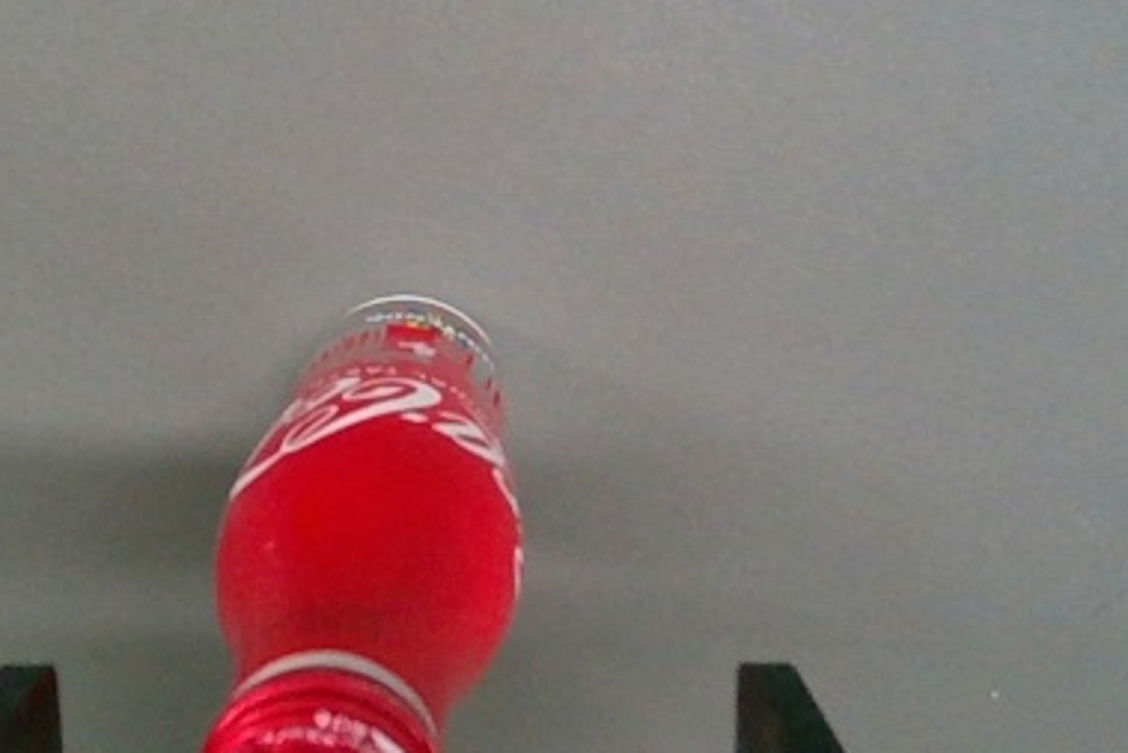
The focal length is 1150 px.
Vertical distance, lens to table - 28.9 centimetres.
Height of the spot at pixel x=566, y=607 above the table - 0.0 centimetres.
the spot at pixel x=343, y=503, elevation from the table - 13.3 centimetres.
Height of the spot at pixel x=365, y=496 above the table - 13.1 centimetres.
